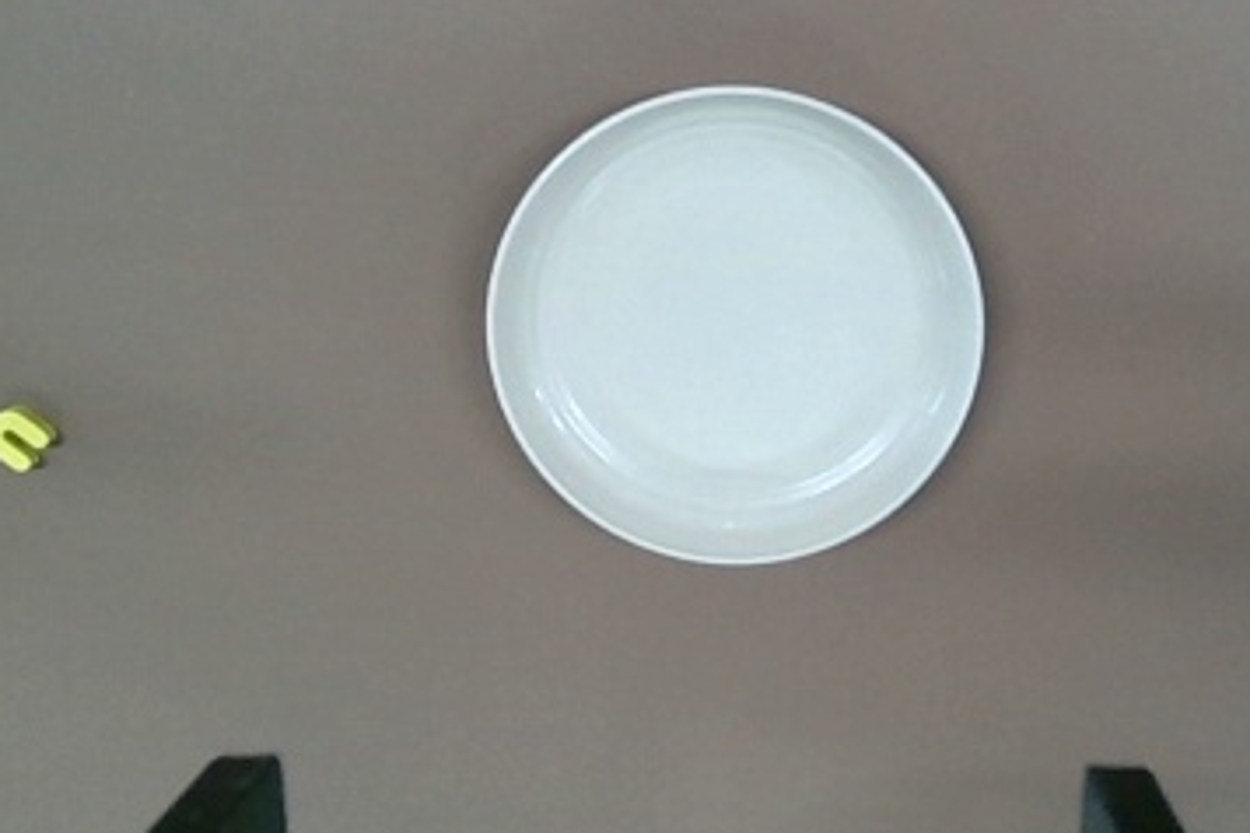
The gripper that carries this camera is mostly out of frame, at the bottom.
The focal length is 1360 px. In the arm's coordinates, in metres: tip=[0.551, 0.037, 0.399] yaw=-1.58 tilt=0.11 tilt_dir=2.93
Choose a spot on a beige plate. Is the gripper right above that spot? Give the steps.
Beige plate: at (737, 327)
Going straight down, the gripper lands at: (770, 233)
Error right in the picture ≈ -0.015 m
Error up in the picture ≈ -0.039 m
Picture right, in the arm's axes = (cos(yaw), sin(yaw)) = (cos(-1.58), sin(-1.58)) = (-0.009, -1.000)
Picture up, in the arm's axes = (-sin(yaw), cos(yaw)) = (1.000, -0.009)
Move = error right × picture right + error up × picture up = -0.015 × (-0.009, -1.000) + (-0.039) × (1.000, -0.009) = (-0.039, 0.015) m
Goal = tip + move = (0.551, 0.037) + (-0.039, 0.015) = (0.512, 0.052) m
Distance to move = √((-0.039)² + 0.015²) = 0.042 m
Lined up (within 0.02 m)? 0.042 ≥ 0.02, so no
